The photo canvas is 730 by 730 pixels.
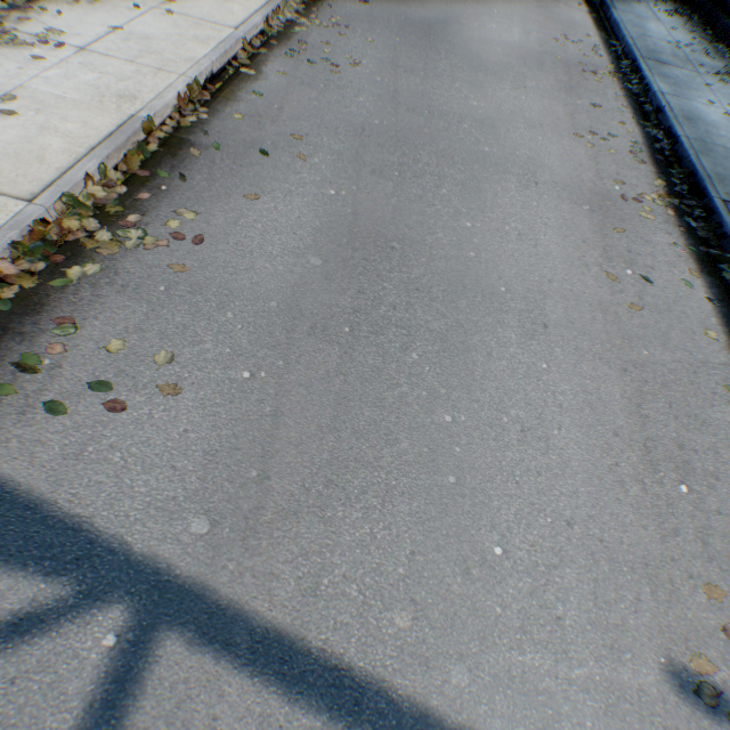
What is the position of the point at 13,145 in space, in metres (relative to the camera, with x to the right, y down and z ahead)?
(-3.58, -2.23, 3.71)

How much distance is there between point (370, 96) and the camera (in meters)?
5.86

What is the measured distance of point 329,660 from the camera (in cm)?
212

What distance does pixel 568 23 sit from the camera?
9742mm

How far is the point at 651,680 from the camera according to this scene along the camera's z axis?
2.30 metres

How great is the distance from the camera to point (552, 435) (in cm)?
312

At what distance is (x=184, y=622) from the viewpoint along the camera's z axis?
211 centimetres

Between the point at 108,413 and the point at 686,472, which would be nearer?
the point at 108,413

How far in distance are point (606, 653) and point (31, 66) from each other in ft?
26.9

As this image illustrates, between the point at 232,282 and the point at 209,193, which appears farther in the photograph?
the point at 209,193

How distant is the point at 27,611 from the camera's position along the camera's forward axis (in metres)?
2.03

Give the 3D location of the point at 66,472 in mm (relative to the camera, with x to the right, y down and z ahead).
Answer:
(-1978, 715, 2420)

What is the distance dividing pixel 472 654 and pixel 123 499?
95.1 inches

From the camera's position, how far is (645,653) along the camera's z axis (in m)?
2.38

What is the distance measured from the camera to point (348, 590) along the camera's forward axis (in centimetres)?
231

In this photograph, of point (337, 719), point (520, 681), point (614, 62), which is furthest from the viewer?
point (614, 62)

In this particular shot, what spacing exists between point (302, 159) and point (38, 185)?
277 cm

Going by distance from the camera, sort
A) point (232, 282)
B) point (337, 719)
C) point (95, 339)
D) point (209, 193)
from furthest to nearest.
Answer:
point (209, 193) → point (232, 282) → point (95, 339) → point (337, 719)

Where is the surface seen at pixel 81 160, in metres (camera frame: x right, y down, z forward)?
(-2.91, -2.10, 3.75)

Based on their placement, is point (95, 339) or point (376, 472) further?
point (95, 339)

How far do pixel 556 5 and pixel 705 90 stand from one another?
18.0 feet

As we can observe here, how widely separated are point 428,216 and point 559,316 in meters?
1.92

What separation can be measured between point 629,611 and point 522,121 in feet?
22.9
